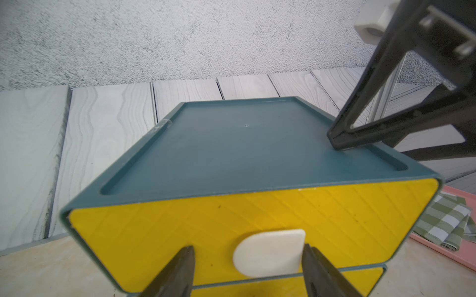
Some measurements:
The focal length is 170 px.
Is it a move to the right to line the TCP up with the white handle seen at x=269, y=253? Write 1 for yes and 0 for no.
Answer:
1
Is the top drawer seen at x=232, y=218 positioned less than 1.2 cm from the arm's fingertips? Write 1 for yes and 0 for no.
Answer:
0
